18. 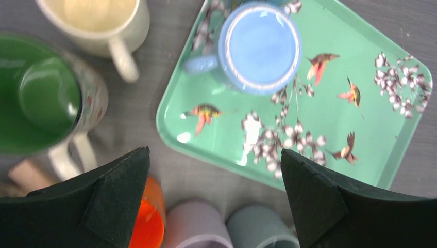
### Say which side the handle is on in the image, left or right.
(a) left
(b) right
a

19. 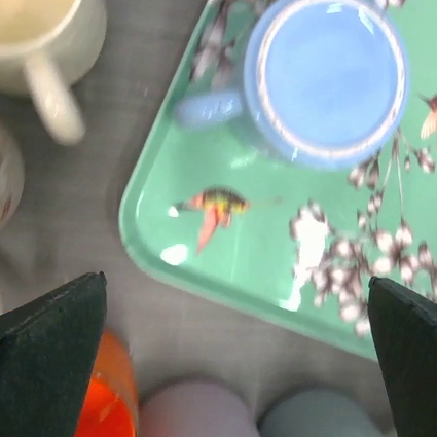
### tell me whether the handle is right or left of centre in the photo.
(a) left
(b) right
a

